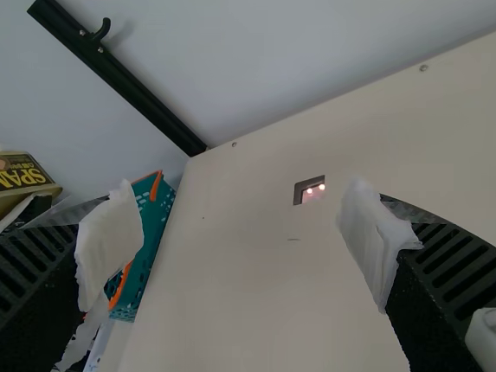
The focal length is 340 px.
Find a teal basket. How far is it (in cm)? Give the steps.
Location: (154, 195)
Opposite edges: (119, 319), (158, 171)
Apparent size = sqrt((158 - 119)^2 + (319 - 171)^2) = 153 px
Physical size: about 36.9 cm
Distance = focal length * physical size / apparent size = 340 * 36.9 / 153 = 82.0 cm
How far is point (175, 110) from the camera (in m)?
0.857
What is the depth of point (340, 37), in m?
0.647
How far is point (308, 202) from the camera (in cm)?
59.2
